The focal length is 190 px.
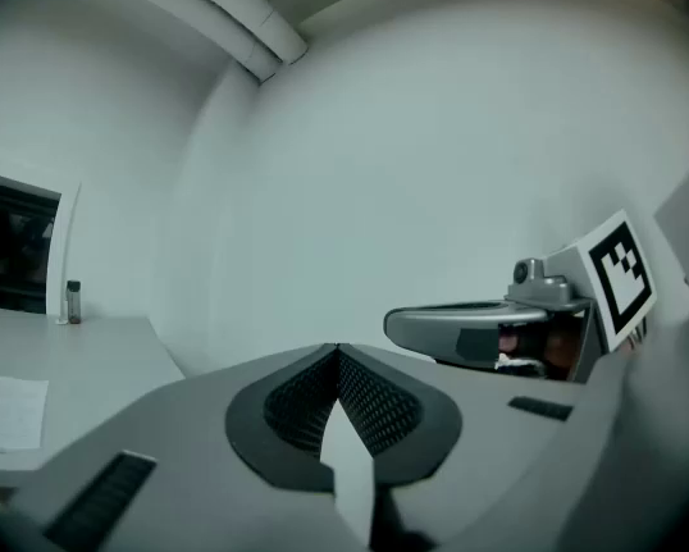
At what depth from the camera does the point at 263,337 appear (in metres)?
0.689

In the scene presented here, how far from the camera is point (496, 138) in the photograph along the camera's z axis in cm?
38.5

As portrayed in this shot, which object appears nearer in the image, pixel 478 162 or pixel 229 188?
pixel 478 162

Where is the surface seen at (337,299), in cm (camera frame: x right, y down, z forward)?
(-2.0, 6.8, 56.7)

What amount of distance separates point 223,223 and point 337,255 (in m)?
0.687

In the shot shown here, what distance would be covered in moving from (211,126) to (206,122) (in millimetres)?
36

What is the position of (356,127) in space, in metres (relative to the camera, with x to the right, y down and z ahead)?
(0.049, -0.522, 0.567)

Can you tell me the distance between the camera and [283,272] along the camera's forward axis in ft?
2.168

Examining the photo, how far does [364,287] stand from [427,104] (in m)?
0.630

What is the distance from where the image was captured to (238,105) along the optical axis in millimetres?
815

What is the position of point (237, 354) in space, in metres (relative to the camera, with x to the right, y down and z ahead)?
(-0.456, 0.349, 0.753)

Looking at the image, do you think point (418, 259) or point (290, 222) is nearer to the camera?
point (418, 259)

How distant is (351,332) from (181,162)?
1.427 m

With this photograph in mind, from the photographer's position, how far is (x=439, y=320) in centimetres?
10.3

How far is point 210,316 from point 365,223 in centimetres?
87.8

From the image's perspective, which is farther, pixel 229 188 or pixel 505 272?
pixel 229 188

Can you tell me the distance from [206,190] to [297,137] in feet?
1.767

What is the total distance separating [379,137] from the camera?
20.87 inches

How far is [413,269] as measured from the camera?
0.483m

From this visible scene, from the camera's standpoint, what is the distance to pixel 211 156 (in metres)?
0.771

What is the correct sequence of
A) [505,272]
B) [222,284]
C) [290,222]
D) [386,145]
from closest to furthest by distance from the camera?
[505,272]
[386,145]
[290,222]
[222,284]

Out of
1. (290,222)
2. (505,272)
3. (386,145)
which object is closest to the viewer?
(505,272)

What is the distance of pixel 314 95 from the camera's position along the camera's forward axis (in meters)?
0.663
